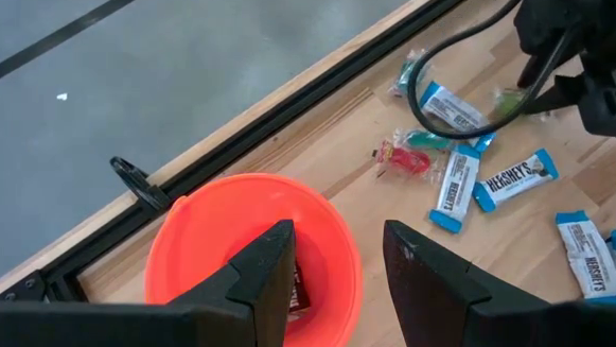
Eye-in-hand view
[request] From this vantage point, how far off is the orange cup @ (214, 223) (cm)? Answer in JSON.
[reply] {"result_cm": 26.8}
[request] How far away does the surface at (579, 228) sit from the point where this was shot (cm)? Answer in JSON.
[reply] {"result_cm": 33.0}
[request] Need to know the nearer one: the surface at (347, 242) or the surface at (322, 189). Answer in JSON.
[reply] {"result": "surface at (347, 242)"}
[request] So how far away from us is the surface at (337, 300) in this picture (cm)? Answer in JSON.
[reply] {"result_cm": 23.8}
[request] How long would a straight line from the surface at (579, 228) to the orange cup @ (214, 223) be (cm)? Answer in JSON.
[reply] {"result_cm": 34.5}
